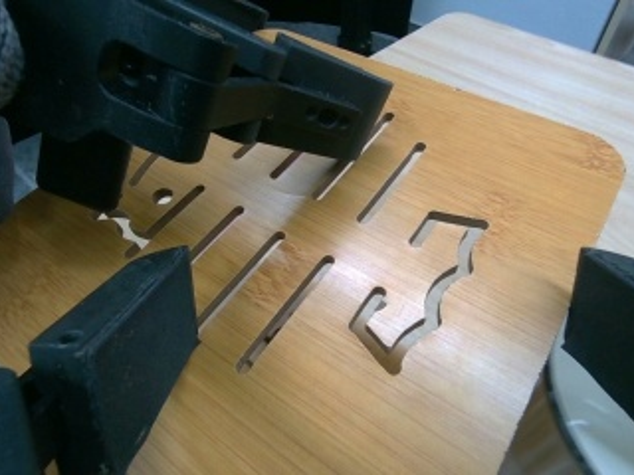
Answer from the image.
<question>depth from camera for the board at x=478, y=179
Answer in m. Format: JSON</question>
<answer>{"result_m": 0.102}</answer>
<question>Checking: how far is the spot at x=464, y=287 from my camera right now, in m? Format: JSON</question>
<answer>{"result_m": 0.089}</answer>
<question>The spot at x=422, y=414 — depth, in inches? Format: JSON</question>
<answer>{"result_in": 3.0}</answer>
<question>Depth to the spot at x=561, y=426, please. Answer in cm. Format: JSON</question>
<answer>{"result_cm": 10.7}</answer>
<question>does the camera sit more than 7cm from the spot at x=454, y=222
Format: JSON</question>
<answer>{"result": true}</answer>
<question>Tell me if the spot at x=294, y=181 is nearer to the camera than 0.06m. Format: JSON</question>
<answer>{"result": false}</answer>
